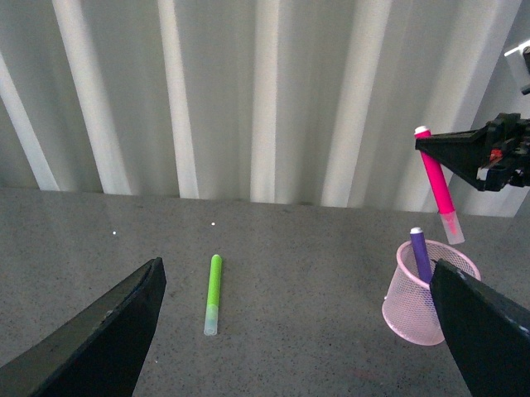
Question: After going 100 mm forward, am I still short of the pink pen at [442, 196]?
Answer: Yes

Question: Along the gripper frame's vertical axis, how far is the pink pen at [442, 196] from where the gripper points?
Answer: Down by 87 mm

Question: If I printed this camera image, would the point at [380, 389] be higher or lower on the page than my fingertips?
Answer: Lower

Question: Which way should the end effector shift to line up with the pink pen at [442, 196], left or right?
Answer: right

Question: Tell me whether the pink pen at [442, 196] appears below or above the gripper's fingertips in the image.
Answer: Above

